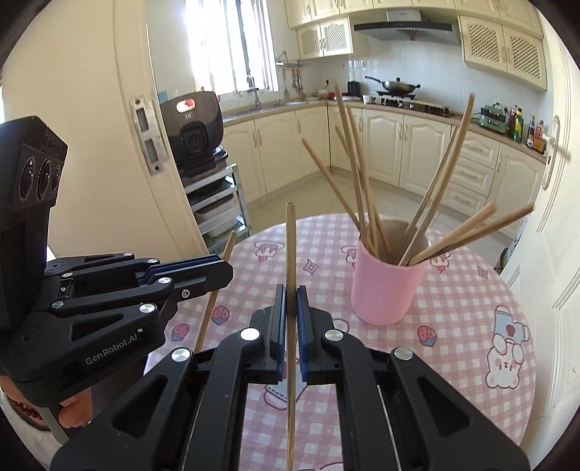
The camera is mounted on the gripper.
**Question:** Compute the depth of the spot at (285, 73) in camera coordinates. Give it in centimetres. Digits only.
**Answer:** 197.5

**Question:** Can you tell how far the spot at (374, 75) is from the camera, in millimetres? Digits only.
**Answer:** 1720

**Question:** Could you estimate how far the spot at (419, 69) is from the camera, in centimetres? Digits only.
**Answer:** 134.1

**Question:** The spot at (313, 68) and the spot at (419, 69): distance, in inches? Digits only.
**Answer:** 50.0

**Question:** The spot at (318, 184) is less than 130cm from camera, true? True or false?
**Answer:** False

